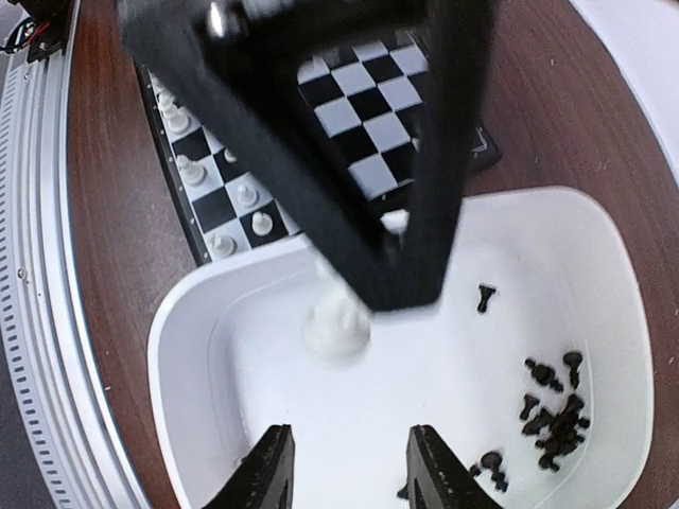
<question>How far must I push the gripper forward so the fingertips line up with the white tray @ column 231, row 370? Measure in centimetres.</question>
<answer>Approx. 14 centimetres.</answer>
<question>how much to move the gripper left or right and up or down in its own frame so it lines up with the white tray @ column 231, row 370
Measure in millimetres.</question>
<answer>You'd move 92 millimetres left and 106 millimetres down.</answer>
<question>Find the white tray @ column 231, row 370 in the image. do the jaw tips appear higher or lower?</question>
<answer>In the image, the jaw tips appear lower than the white tray @ column 231, row 370.</answer>
